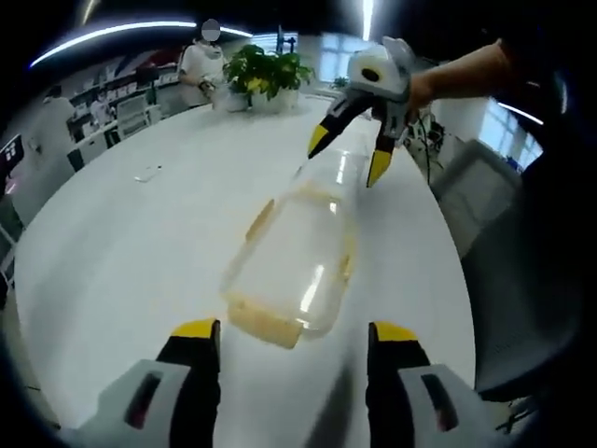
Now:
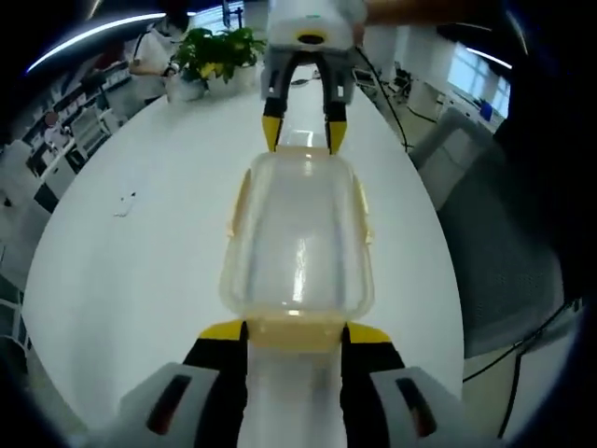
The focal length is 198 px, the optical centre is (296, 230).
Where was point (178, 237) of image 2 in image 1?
[189, 205]
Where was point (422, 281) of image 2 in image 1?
[434, 294]
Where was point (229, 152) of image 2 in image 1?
[258, 153]
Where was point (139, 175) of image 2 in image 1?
[170, 155]
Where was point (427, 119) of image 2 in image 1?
hidden
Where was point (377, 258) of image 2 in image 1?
[386, 261]
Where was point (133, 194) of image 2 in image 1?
[159, 167]
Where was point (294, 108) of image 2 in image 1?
hidden
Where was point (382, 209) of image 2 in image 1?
[397, 221]
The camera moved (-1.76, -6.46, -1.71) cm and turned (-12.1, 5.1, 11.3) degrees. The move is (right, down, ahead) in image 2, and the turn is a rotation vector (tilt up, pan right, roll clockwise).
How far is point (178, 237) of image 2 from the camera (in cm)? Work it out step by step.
Same point in image 1: (189, 205)
Lens distortion: too large to triangulate
Estimated depth ≈ 25.0 cm
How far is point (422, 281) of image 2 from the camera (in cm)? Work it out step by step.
Same point in image 1: (434, 294)
Lens distortion: too large to triangulate
Estimated depth ≈ 21.8 cm
